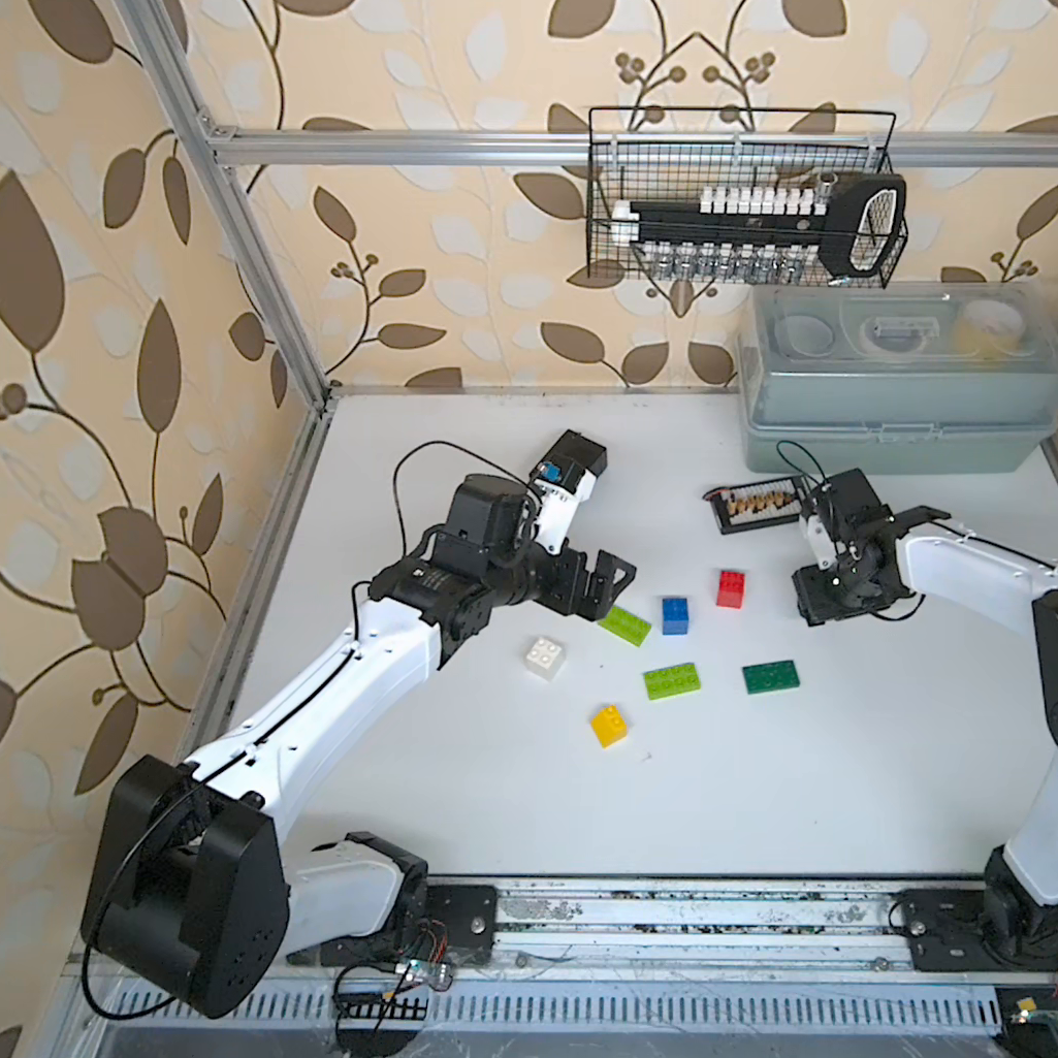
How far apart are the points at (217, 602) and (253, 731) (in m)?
0.628
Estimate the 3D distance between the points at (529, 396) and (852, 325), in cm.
51.1
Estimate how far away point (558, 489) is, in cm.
73.0
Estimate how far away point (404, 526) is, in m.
0.681
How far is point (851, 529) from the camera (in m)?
0.774
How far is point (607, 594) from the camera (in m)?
0.732
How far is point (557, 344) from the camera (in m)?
1.198
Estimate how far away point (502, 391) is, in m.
1.254
